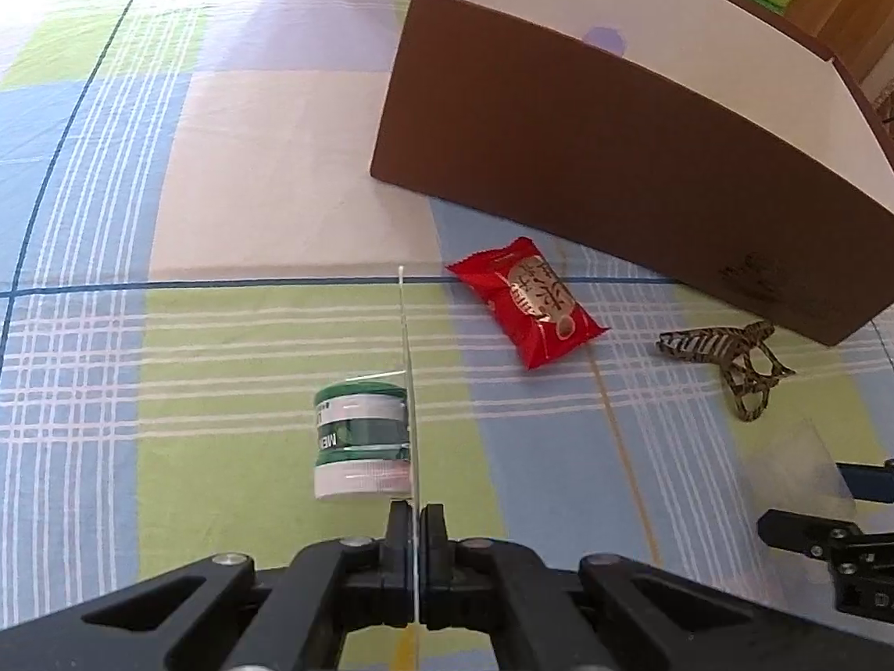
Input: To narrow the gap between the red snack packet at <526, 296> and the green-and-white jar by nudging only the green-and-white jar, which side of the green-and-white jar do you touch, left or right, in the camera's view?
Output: left
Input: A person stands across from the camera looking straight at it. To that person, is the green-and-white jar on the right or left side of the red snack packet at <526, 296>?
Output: right
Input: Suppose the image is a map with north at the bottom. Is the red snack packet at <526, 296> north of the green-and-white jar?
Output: no
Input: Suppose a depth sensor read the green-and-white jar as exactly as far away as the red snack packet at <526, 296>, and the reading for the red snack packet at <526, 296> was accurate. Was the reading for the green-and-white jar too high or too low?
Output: too high
